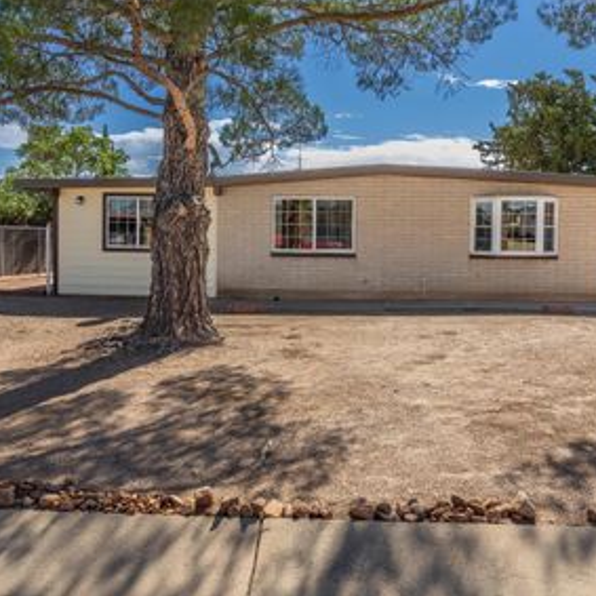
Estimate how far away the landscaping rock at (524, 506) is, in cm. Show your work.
Edges: (524, 493), (524, 524)
Physical size ~ 16.2 cm
Size in the image = 524 - 493 = 31 px
Focal length ~ 650 px
Depth = focal length * physical size / size in the image = 650 * 16.2 / 31 = 339.7 cm
